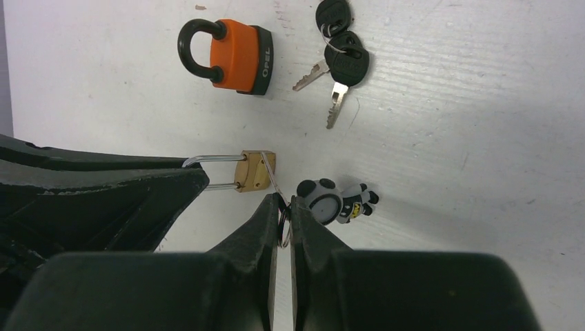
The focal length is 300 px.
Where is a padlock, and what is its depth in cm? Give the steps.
Pixel: (242, 49)
Edges: (217, 87), (233, 21)
Apparent size = √((233 − 217)² + (87 − 21)²) = 68 px
True size ≈ 4.1 cm
Distance = focal length × true size ÷ apparent size = 300 × 4.1 ÷ 68 = 18.1 cm
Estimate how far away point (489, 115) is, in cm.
15.6
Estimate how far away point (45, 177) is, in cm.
11.6
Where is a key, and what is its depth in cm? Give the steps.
Pixel: (350, 62)
Edges: (329, 128), (356, 46)
Apparent size = √((356 − 329)² + (128 − 46)²) = 86 px
True size ≈ 5.3 cm
Distance = focal length × true size ÷ apparent size = 300 × 5.3 ÷ 86 = 18.5 cm
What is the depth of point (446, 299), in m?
0.031
